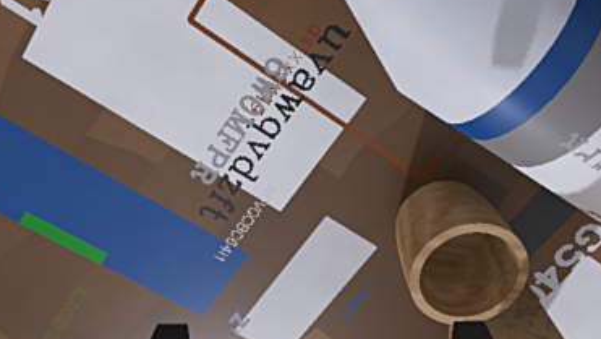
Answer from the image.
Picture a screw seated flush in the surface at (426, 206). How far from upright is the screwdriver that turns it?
~87 deg
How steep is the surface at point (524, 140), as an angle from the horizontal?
~41 deg
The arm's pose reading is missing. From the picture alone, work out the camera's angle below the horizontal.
~66 deg
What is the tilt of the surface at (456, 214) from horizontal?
~89 deg
